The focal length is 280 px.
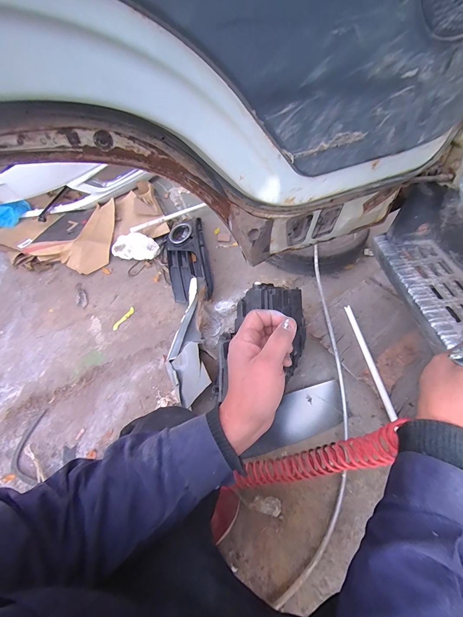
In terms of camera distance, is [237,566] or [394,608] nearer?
[394,608]

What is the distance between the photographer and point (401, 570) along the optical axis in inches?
9.65

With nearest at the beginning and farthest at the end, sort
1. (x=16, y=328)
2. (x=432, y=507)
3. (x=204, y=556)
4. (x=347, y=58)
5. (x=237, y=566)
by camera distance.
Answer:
(x=432, y=507), (x=347, y=58), (x=204, y=556), (x=237, y=566), (x=16, y=328)

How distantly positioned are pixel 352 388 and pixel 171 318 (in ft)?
2.30

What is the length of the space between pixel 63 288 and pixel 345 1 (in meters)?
1.27

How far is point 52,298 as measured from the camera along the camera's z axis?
118.9 centimetres

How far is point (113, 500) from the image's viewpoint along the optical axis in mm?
291

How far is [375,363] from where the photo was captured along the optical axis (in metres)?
0.90

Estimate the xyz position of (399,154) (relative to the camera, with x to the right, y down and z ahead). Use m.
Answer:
(0.280, -0.256, 0.468)

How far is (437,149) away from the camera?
1.610 feet

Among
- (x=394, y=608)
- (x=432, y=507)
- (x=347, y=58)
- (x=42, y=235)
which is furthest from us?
(x=42, y=235)

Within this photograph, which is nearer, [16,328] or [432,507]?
[432,507]

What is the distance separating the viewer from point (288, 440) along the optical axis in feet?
2.78

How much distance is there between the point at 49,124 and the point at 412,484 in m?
0.56

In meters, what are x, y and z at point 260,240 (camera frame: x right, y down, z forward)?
(0.059, -0.136, 0.563)

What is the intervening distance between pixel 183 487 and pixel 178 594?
16.1 cm

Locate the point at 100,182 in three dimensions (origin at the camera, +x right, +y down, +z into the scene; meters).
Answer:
(-0.639, -0.617, 1.370)

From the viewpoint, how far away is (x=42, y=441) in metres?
0.87

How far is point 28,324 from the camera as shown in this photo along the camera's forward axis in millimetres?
1143

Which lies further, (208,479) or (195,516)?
(195,516)

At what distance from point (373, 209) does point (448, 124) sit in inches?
8.30

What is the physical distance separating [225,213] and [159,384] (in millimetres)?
656

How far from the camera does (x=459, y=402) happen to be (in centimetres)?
30.1
